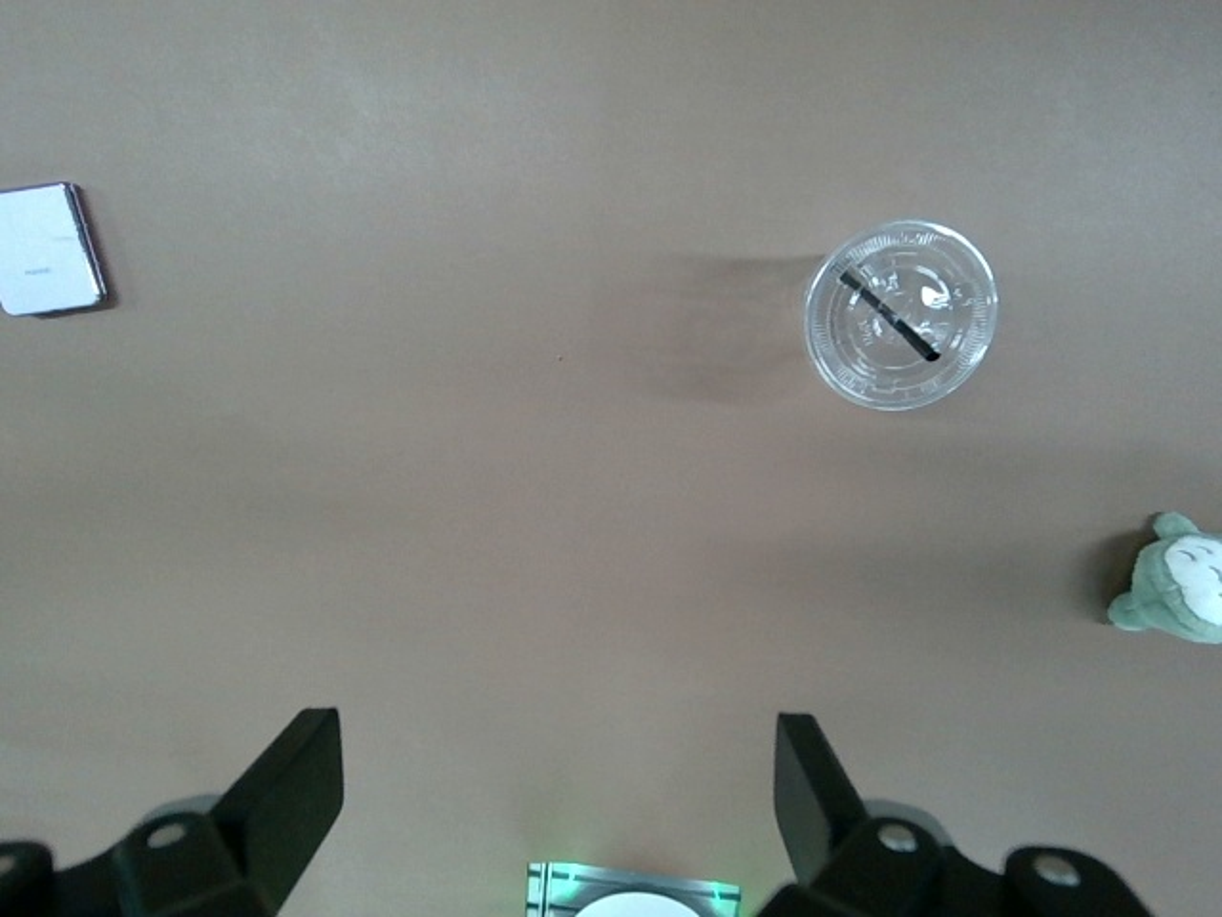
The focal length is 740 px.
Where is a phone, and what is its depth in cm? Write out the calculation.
Pixel: (48, 249)
Edge pixels: (41, 186), (56, 313)
Size in pixels = sqrt((56 - 41)^2 + (313 - 186)^2) = 128 px
Real size: about 8.9 cm
Depth = focal length * real size / size in pixels = 740 * 8.9 / 128 = 51.5 cm
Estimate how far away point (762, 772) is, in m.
0.636
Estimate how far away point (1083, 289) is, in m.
0.506
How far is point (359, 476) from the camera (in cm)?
58.2
